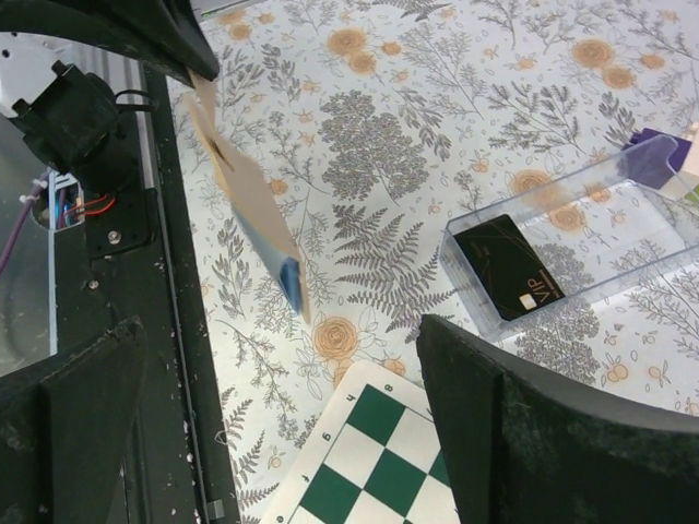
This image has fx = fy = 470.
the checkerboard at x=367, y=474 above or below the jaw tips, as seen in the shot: Below.
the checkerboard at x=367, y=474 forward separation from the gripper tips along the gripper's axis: 1.3 in.
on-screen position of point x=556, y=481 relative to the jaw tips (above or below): Below.
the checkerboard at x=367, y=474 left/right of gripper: Right.
